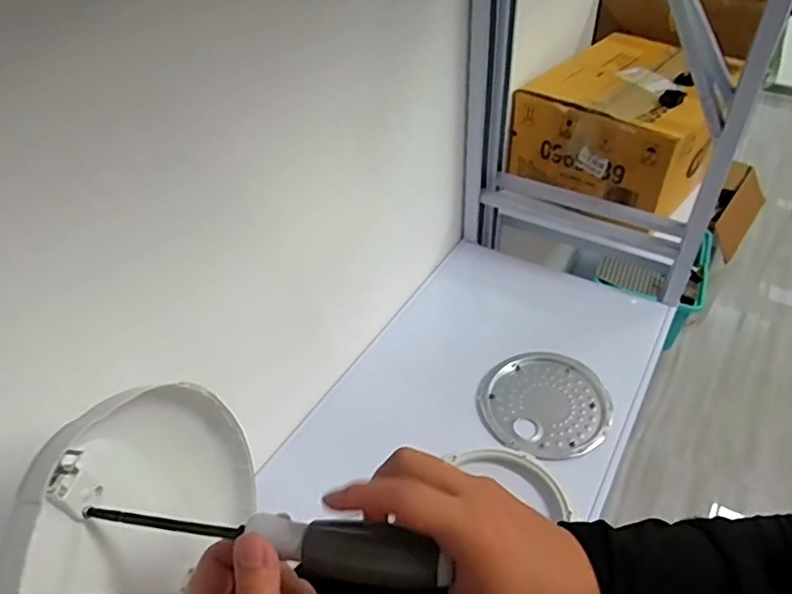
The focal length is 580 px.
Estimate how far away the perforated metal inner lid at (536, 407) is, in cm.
82.9
